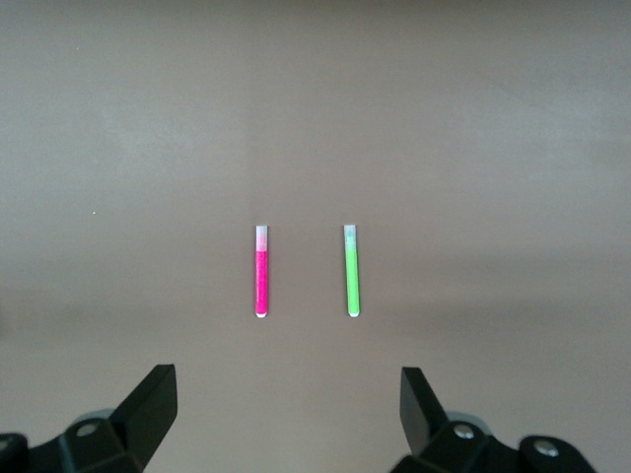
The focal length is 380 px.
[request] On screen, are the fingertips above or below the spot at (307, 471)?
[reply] above
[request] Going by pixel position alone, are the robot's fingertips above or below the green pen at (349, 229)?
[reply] below
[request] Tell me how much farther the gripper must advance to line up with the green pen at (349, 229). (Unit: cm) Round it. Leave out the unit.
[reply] 38
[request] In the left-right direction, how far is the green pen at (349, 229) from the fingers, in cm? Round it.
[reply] right 6
